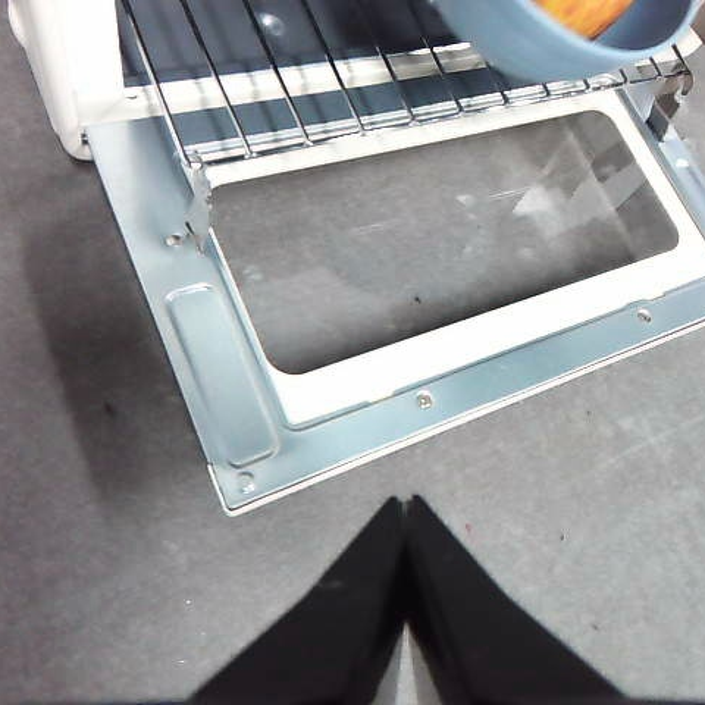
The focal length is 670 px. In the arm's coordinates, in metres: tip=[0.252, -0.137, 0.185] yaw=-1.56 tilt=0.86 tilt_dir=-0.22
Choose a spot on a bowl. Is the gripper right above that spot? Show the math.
Bowl: at (544, 37)
Where the gripper would land: (301, 612)
Gap right in the picture ~ 0.054 m
Gap up in the picture ~ 0.169 m
Picture right, in the arm's axes = (cos(yaw), sin(yaw)) = (cos(-1.56), sin(-1.56)) = (0.011, -1.000)
Picture up, in the arm's axes = (-sin(yaw), cos(yaw)) = (1.000, 0.011)
Move = gap right * picture right + gap up * picture up = 0.054 * (0.011, -1.000) + 0.169 * (1.000, 0.011) = (0.170, -0.052) m
Target = tip + move = (0.252, -0.137) + (0.170, -0.052) = (0.422, -0.189) m
Length of the move = sqrt(0.170**2 + (-0.052)**2) = 0.178 m
Lined up (within 0.02 m)? 0.178 >= 0.02, so no
